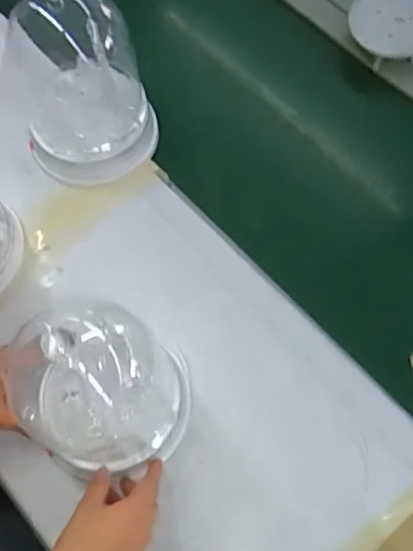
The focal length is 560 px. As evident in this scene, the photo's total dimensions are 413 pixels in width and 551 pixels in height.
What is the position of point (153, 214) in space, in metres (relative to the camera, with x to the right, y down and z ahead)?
(-0.058, -0.066, 0.612)

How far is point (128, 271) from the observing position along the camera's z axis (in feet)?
1.988

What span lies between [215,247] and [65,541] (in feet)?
1.050

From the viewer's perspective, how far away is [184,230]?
0.606m

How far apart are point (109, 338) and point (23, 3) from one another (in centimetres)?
35.8

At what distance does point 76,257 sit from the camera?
0.623m

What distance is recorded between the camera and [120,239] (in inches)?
24.23

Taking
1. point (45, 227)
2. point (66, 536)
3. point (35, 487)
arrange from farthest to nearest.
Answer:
point (45, 227)
point (35, 487)
point (66, 536)

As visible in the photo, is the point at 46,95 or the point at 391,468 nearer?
the point at 391,468

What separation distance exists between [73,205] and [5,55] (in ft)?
0.743

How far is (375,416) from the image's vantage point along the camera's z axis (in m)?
0.553

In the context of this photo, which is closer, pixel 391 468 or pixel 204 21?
pixel 391 468

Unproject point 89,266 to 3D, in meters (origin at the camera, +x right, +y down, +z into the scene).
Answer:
(-0.130, -0.010, 0.620)

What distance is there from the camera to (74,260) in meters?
0.624

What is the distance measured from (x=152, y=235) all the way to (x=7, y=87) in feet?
0.943

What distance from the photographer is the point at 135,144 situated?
0.649 m

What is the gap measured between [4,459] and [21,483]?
0.031 metres

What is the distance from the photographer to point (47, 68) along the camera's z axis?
68.9cm

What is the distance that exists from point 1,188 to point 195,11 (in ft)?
1.204

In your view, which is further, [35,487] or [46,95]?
[46,95]

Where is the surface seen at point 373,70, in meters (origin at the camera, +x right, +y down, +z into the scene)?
(0.206, -0.254, 0.721)

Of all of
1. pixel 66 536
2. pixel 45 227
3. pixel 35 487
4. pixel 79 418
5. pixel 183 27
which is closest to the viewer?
pixel 66 536

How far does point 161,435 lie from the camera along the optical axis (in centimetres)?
51.4
